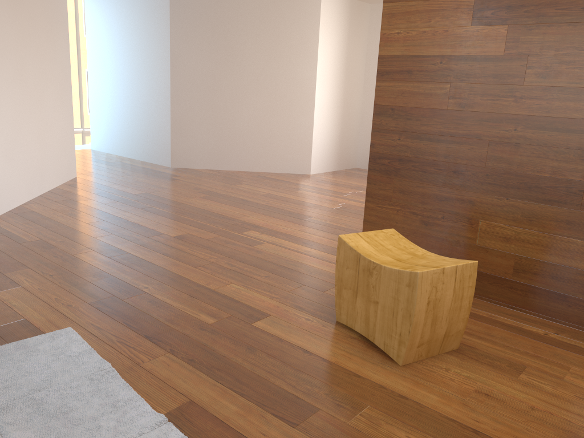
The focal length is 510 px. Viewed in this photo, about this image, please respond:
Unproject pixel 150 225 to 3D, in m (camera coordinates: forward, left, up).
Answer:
(3.95, 1.10, -0.05)

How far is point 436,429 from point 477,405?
0.80 feet

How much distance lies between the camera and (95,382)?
1.87 metres

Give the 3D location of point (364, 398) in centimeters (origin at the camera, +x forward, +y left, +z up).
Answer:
(187, -27, -66)

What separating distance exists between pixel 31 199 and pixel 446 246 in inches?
143

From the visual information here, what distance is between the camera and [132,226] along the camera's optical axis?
3.91m

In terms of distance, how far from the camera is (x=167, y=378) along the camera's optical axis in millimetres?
1924

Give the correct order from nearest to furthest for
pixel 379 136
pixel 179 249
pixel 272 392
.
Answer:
1. pixel 272 392
2. pixel 379 136
3. pixel 179 249

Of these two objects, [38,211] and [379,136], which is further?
[38,211]

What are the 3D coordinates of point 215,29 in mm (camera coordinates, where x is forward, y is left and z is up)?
(6246, 947, 2342)

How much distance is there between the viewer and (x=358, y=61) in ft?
23.0

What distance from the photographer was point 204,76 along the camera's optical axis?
21.0 ft

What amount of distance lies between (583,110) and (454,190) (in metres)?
0.74

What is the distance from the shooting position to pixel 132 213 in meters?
4.29

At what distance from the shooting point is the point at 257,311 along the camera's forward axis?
8.35 feet

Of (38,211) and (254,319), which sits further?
(38,211)

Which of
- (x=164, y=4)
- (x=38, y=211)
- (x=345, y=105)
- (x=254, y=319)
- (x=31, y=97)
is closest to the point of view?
(x=254, y=319)

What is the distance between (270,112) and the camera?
650 cm

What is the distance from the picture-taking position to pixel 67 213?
4163 millimetres

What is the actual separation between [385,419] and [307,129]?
16.9 feet

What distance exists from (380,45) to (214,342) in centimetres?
196

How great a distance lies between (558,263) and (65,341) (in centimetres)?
236

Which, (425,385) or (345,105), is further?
(345,105)
